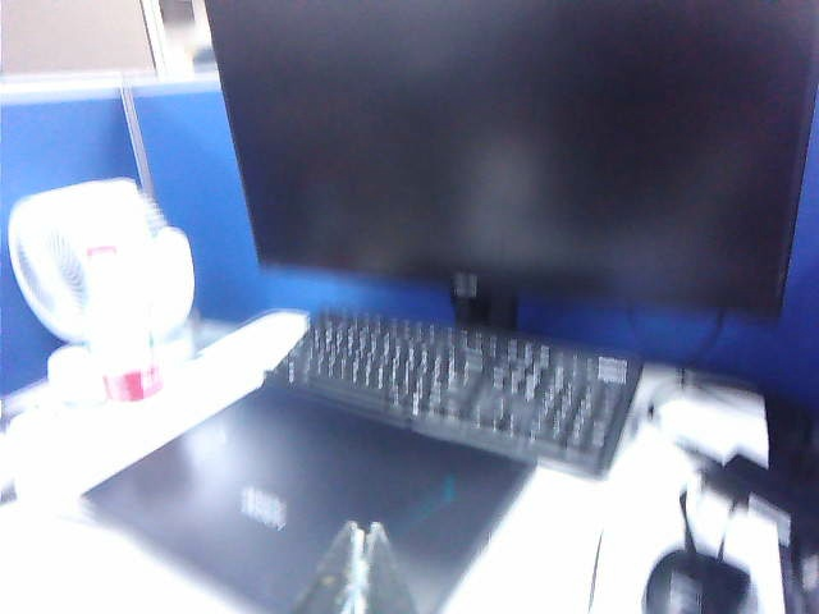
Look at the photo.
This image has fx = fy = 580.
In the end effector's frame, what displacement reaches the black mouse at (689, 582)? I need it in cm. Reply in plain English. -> Head 18.5 cm right, 27.7 cm down and 17.5 cm forward.
